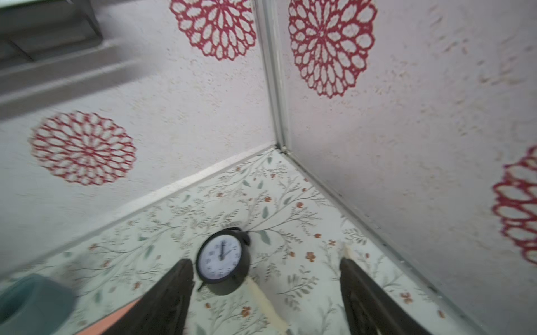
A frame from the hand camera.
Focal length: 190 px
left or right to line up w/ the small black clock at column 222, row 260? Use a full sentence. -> In this image, the small black clock at column 222, row 260 sits on the gripper's left.
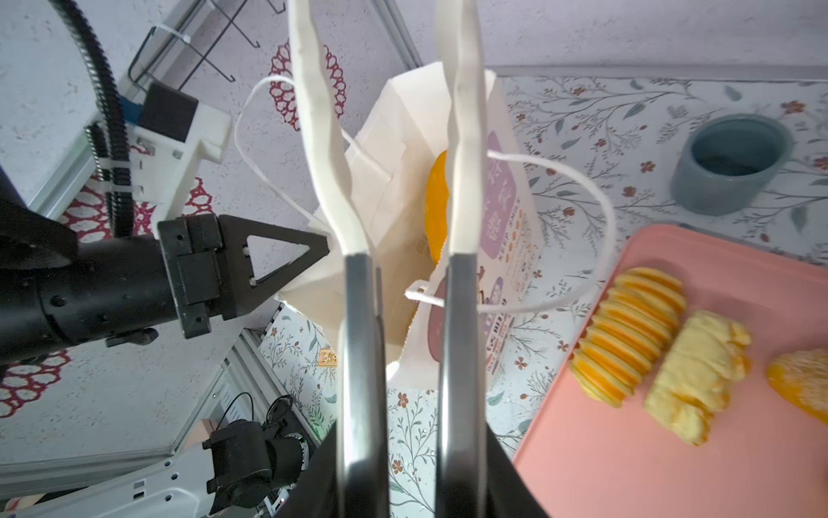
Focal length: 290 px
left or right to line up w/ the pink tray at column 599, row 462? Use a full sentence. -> In this image, the pink tray at column 599, row 462 sits on the gripper's right.
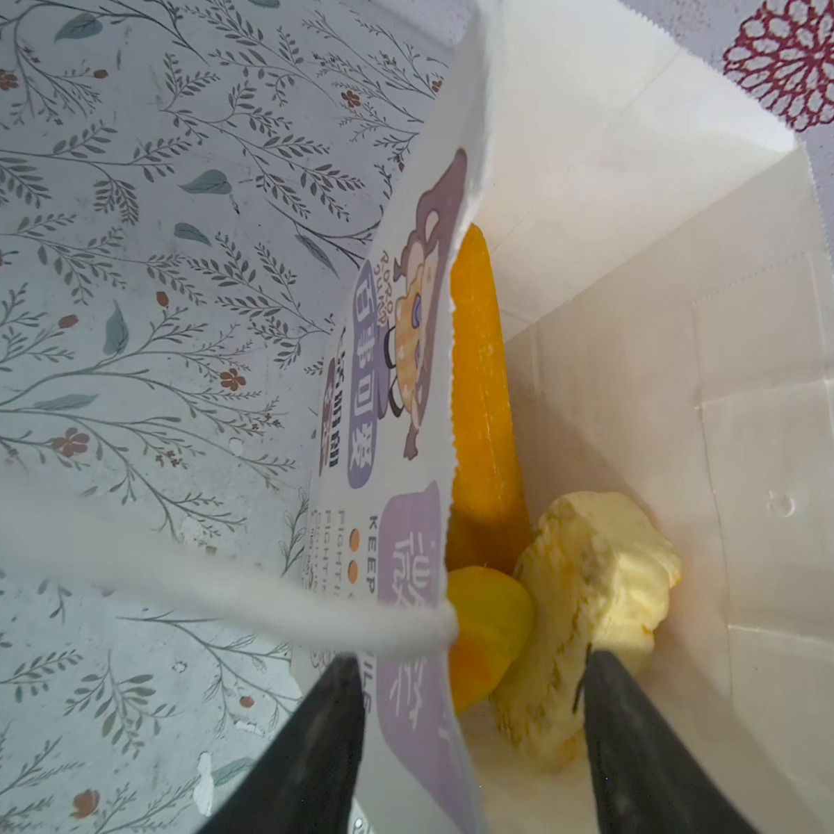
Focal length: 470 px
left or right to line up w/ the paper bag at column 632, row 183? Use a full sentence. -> In this image, the paper bag at column 632, row 183 sits on the gripper's right.
